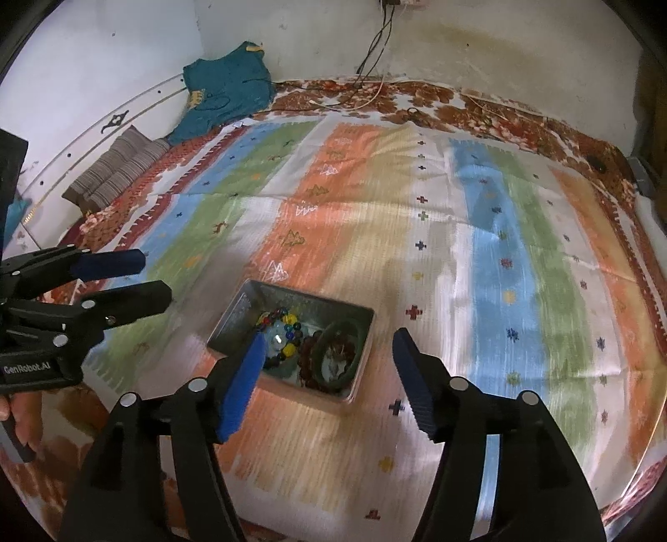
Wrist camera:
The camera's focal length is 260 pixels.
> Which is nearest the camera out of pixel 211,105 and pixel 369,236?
pixel 369,236
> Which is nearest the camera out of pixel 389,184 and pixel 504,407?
pixel 504,407
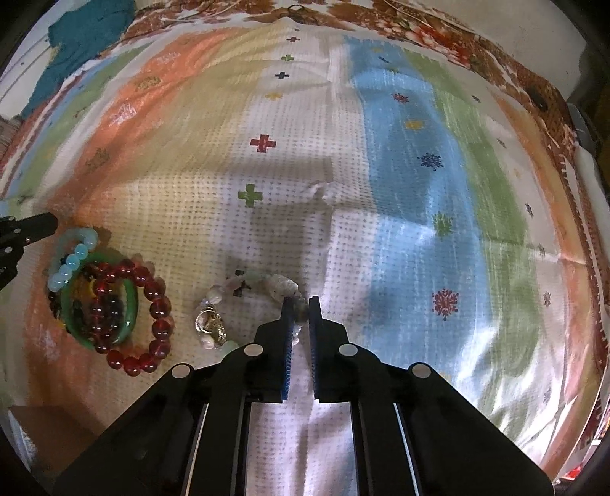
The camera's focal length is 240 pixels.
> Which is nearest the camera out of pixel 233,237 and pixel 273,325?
pixel 273,325
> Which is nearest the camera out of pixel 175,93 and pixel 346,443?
pixel 346,443
